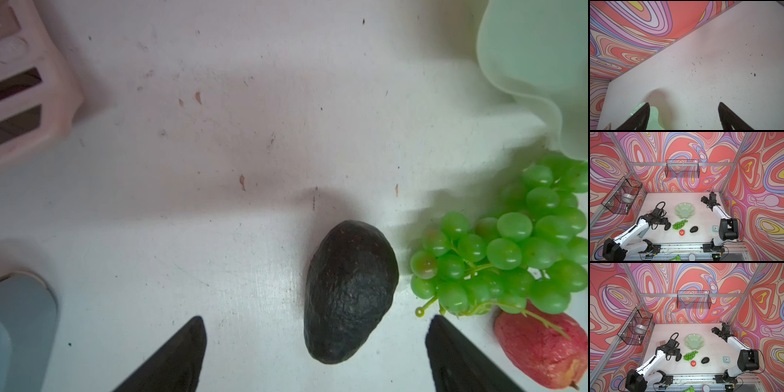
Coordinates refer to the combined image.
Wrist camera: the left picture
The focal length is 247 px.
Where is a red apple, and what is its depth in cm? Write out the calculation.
Pixel: (544, 354)
Edge pixels: (522, 371), (565, 313)
Span in the image = sqrt((565 - 522)**2 + (371 - 313)**2) = 72 px
True span ~ 5.2 cm
Depth = focal length * true span / span in the image = 247 * 5.2 / 72 = 17.8 cm
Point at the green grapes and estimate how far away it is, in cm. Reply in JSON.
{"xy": [512, 250], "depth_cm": 15.5}
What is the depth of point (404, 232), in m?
0.203
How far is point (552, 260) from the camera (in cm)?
15.0
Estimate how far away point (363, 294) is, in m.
0.145
